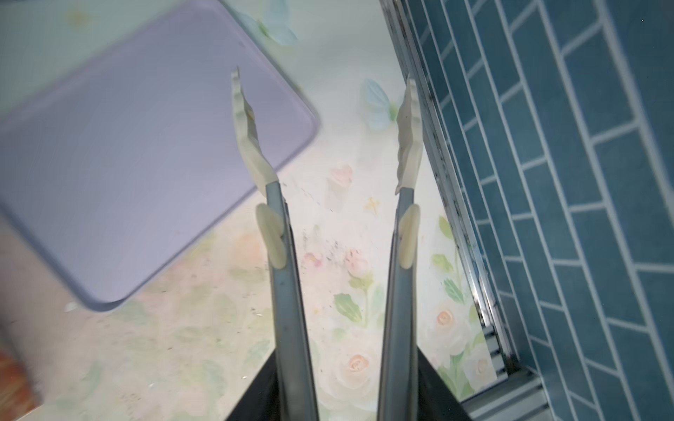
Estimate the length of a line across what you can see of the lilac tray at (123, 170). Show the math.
True span ≈ 26.9 cm
Opposite edges: (80, 69), (211, 226)
Apparent span = √((211 - 80)² + (226 - 69)²) = 204 px
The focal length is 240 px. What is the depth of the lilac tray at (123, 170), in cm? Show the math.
Distance from the camera = focal length · true span / apparent span = 240 · 26.9 / 204 = 31.6 cm
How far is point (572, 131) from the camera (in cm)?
27.0
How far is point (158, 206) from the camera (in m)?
0.324
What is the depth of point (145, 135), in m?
0.330
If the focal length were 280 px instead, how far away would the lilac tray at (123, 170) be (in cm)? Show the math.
Distance from the camera = focal length · true span / apparent span = 280 · 26.9 / 204 = 36.9 cm
